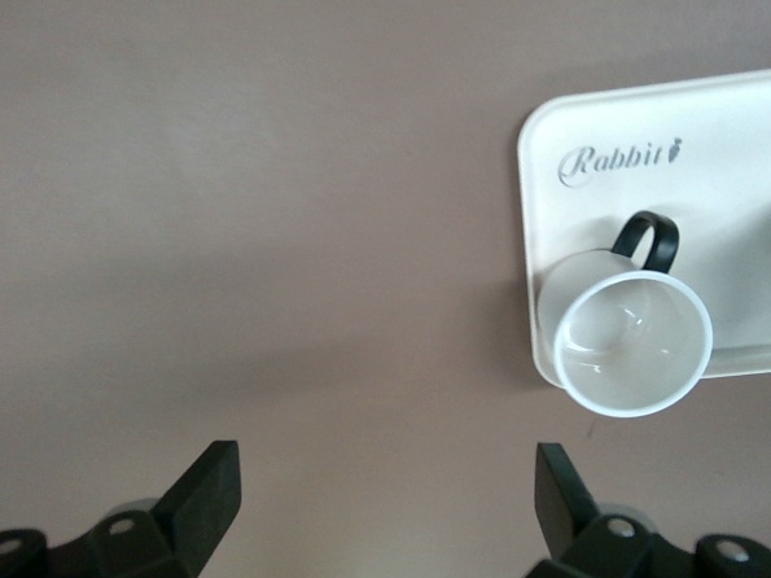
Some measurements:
The way the tray at 721,152 must go, vertically in the frame, to land at the cup at 623,327 is down.
For horizontal centring in the image, the tray at 721,152 has to move to the left.
In the image, the sideways direction toward the black handle at 666,235 for the gripper is right.
As seen in the photo, from the gripper the cup at 623,327 is off to the right.
In this shot, the vertical image direction of the black handle at 666,235 with respect to the cup at 623,327 is up.
